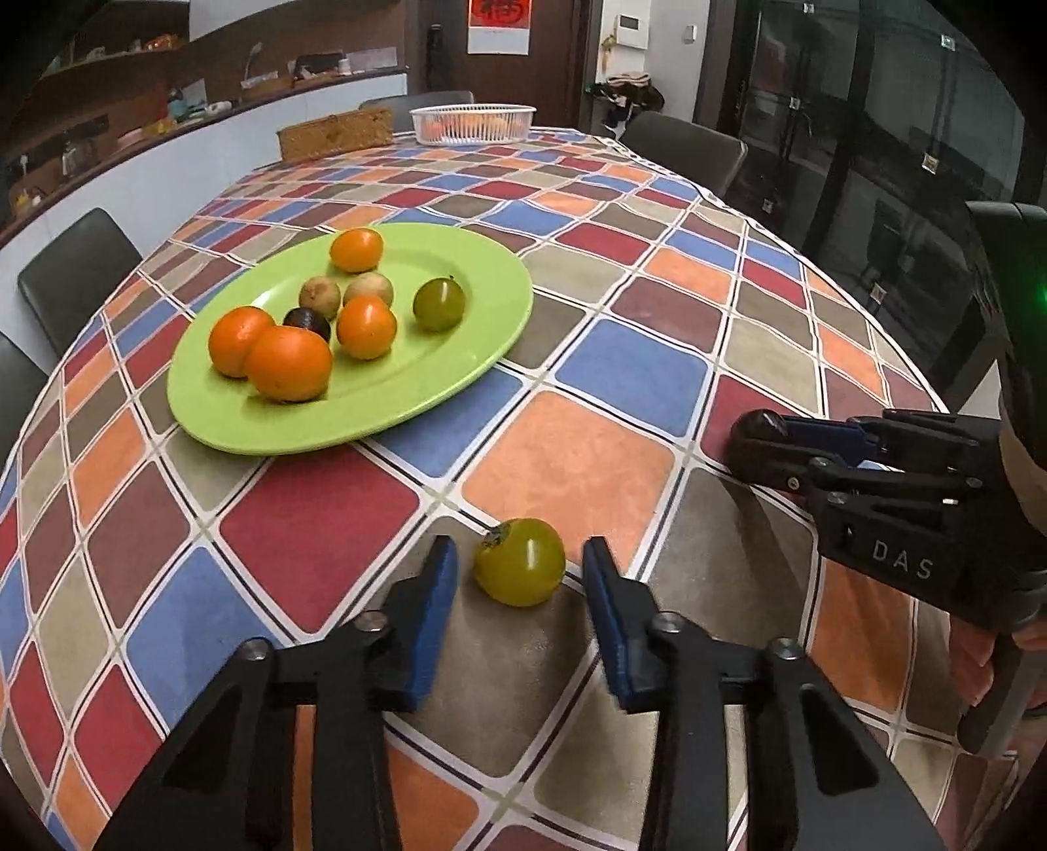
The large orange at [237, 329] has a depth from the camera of 0.158 meters.
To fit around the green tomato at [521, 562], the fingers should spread 0.027 meters.
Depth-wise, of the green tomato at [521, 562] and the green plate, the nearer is the green tomato.
